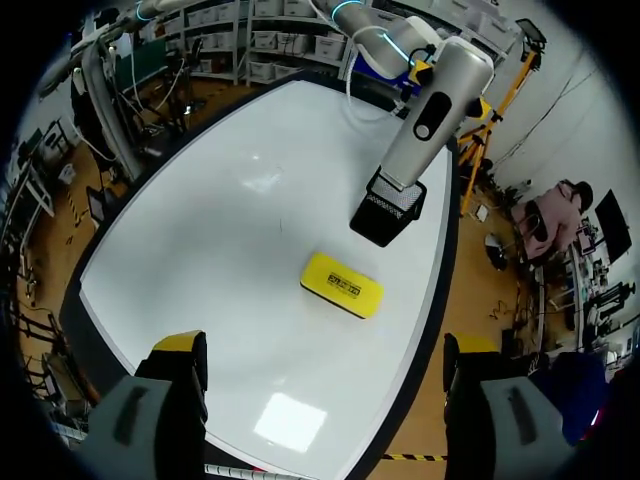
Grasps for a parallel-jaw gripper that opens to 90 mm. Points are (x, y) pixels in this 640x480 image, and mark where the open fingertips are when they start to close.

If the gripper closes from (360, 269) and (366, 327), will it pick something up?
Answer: Yes

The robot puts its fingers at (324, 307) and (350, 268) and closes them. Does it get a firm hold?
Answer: Yes

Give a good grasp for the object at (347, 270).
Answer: [[326, 314], [354, 265]]

